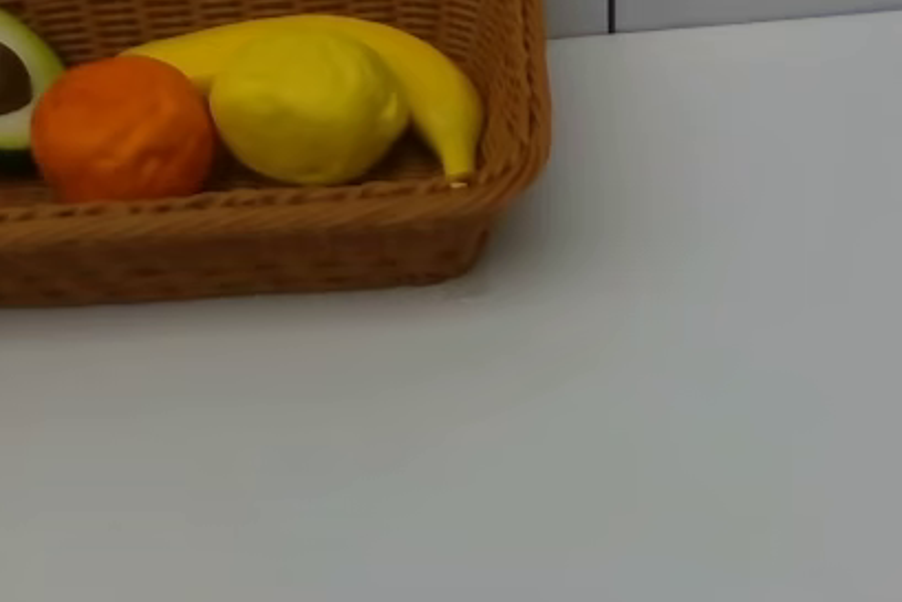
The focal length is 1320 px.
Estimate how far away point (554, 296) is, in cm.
54.6
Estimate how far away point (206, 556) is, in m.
0.470
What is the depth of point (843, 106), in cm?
61.5
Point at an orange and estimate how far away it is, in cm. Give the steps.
Position in the image: (122, 129)
Opposite edges: (31, 131), (212, 124)
Span in pixels = √((212 − 31)² + (131 − 124)²) = 181 px
Physical span ≈ 7.3 cm
Distance = focal length × physical span ÷ span in pixels = 1320 × 7.3 ÷ 181 = 53.2 cm
